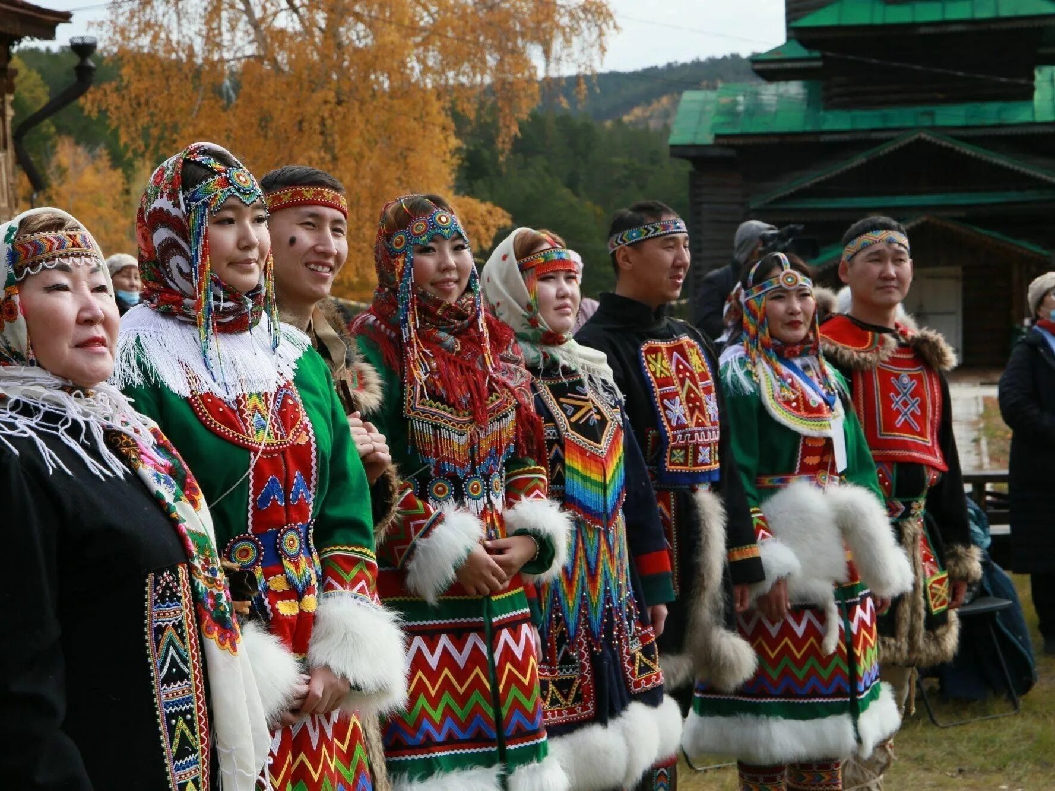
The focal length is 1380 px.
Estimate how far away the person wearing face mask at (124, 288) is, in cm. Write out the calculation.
Opposite edges: (113, 254), (126, 312)
Real size ≈ 30.0 cm
Apparent size = sqrt((126 - 113)^2 + (312 - 254)^2) = 59 px
Depth = focal length * real size / apparent size = 1380 * 30.0 / 59 = 701.7 cm
